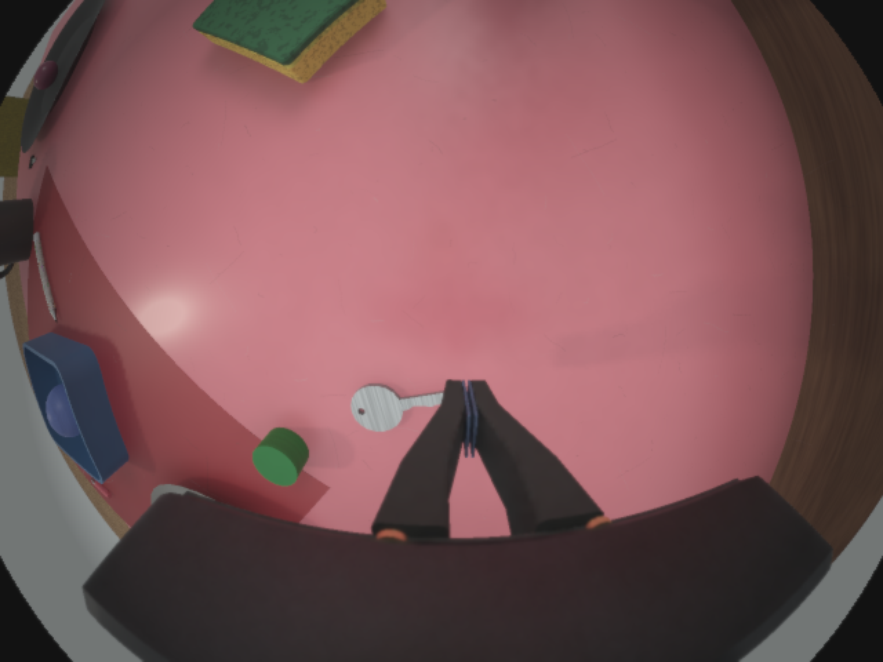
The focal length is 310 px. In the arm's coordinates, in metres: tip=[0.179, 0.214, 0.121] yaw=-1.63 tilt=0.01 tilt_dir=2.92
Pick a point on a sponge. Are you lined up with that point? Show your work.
Sponge: at (290, 35)
Spot straight below the gripper: (460, 365)
Offset right in the picture ≈ -0.080 m
Offset up in the picture ≈ 0.164 m
Picture right, in the arm's axes = (cos(yaw), sin(yaw)) = (cos(-1.63), sin(-1.63)) = (-0.059, -0.998)
Picture up, in the arm's axes = (-sin(yaw), cos(yaw)) = (0.998, -0.059)
Move = offset right × picture right + offset up × picture up = -0.080 × (-0.059, -0.998) + 0.164 × (0.998, -0.059) = (0.168, 0.070) m
Goal = tip + move = (0.179, 0.214) + (0.168, 0.070) = (0.347, 0.284) m
Distance to move = √(0.168² + 0.070²) = 0.182 m
Lined up (within 0.02 m)? 0.182 ≥ 0.02, so no
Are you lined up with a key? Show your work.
Key: at (387, 406)
Spot straight below the gripper: (460, 365)
Offset right in the picture ≈ -0.037 m
Offset up in the picture ≈ -0.021 m
Picture right, in the arm's axes = (cos(yaw), sin(yaw)) = (cos(-1.63), sin(-1.63)) = (-0.059, -0.998)
Picture up, in the arm's axes = (-sin(yaw), cos(yaw)) = (0.998, -0.059)
Move = offset right × picture right + offset up × picture up = -0.037 × (-0.059, -0.998) + (-0.021) × (0.998, -0.059) = (-0.019, 0.038) m
Goal = tip + move = (0.179, 0.214) + (-0.019, 0.038) = (0.160, 0.252) m
Distance to move = √((-0.019)² + 0.038²) = 0.042 m
Lined up (within 0.02 m)? 0.042 ≥ 0.02, so no
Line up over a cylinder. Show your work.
Cylinder: at (280, 457)
Spot straight below the gripper: (460, 365)
Offset right in the picture ≈ -0.096 m
Offset up in the picture ≈ -0.049 m
Picture right, in the arm's axes = (cos(yaw), sin(yaw)) = (cos(-1.63), sin(-1.63)) = (-0.059, -0.998)
Picture up, in the arm's axes = (-sin(yaw), cos(yaw)) = (0.998, -0.059)
Move = offset right × picture right + offset up × picture up = -0.096 × (-0.059, -0.998) + (-0.049) × (0.998, -0.059) = (-0.043, 0.099) m
Goal = tip + move = (0.179, 0.214) + (-0.043, 0.099) = (0.136, 0.313) m
Distance to move = √((-0.043)² + 0.099²) = 0.108 m
Lined up already (within 0.02 m)? 0.108 ≥ 0.02, so no
